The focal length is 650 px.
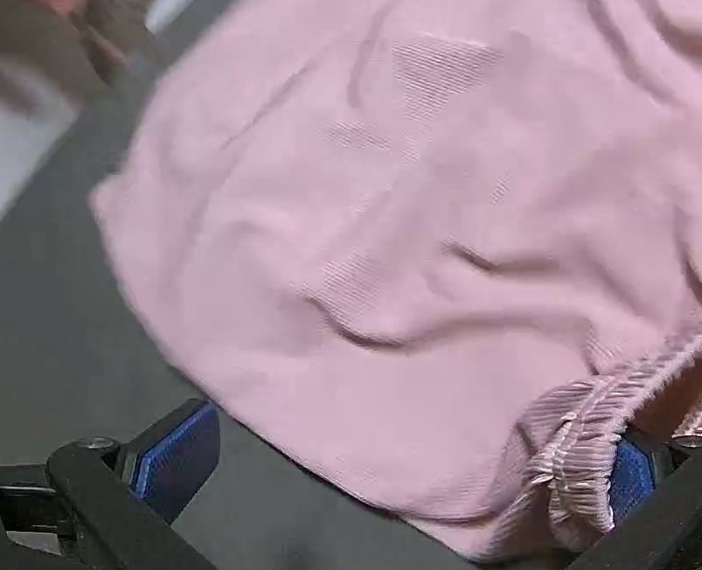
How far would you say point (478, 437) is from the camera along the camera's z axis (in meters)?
0.210

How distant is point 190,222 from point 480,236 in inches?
7.28

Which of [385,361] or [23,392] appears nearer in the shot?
[385,361]

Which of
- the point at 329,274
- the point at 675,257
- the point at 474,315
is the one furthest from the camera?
the point at 329,274

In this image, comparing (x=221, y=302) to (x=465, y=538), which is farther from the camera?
(x=221, y=302)

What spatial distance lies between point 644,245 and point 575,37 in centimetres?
10.8

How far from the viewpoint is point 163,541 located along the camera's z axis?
0.075 m

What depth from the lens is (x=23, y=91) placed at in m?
1.311

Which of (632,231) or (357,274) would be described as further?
(357,274)

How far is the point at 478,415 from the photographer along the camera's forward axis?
21.4 centimetres

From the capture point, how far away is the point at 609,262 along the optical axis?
0.207 meters

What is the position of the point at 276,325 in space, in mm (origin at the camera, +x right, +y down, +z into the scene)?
(-33, 18, 289)

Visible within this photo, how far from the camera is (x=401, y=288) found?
0.256 meters

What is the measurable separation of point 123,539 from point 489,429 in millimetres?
154

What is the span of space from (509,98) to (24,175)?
3.658 ft

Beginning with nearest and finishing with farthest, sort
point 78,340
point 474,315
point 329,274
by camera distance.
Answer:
point 474,315 < point 329,274 < point 78,340

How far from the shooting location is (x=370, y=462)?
232mm

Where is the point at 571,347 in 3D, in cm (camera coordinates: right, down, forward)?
(7.1, 2.1, 20.5)

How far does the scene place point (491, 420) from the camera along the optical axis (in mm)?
210

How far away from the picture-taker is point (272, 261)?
0.303 m

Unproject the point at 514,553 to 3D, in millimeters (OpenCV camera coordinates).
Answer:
(48, 82, 184)

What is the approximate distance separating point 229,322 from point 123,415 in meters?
0.095
